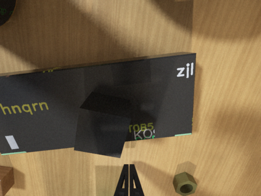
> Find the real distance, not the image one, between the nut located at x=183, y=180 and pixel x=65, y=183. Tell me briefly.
My estimate is 119 millimetres.
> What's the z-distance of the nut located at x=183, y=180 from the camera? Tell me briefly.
The camera is 133 millimetres from the nut located at x=183, y=180.
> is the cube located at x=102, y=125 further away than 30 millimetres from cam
yes
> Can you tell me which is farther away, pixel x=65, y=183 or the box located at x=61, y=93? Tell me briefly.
Pixel x=65, y=183 is deeper.
